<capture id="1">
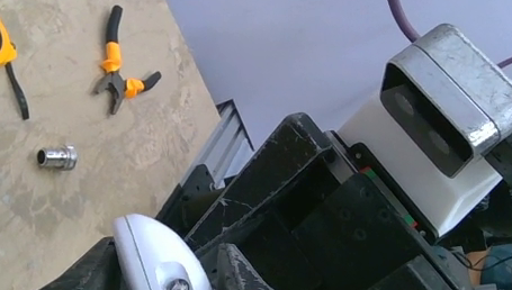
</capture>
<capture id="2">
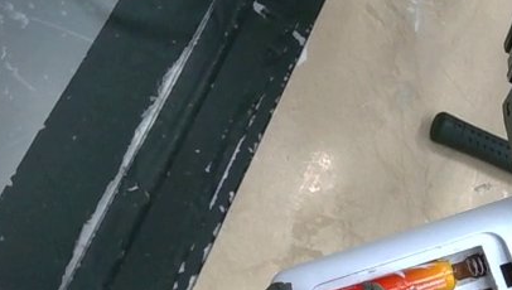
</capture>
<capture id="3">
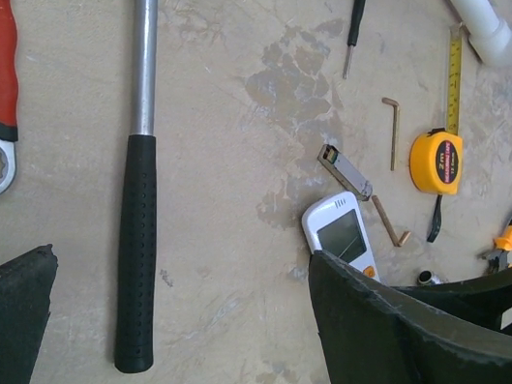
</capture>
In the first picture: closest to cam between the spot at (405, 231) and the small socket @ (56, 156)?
The spot at (405, 231).

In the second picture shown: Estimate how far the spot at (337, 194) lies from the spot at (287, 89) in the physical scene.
0.070 m.

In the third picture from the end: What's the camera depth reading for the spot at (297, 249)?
0.221 m.

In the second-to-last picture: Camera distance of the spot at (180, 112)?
0.329 m.

